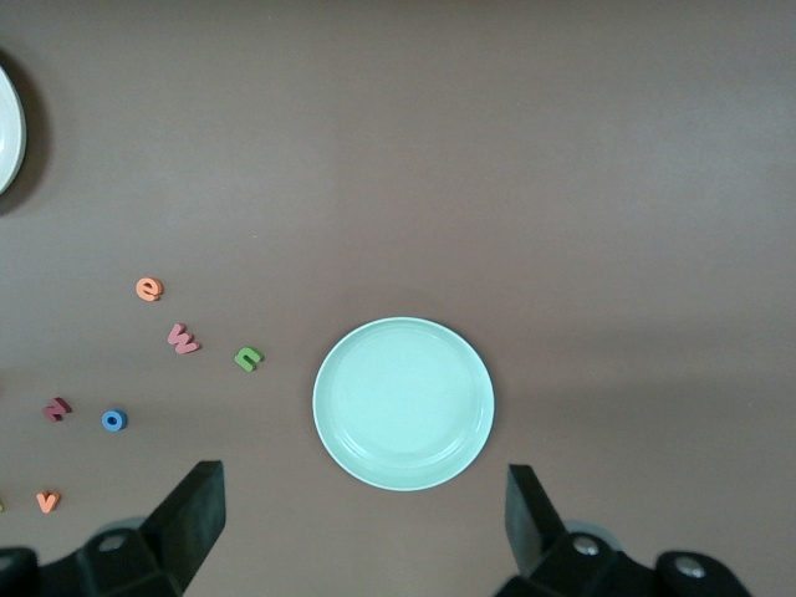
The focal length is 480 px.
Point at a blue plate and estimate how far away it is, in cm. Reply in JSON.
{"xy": [404, 397], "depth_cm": 54.4}
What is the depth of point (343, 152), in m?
0.52
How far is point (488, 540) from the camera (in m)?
0.57
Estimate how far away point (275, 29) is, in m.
0.51
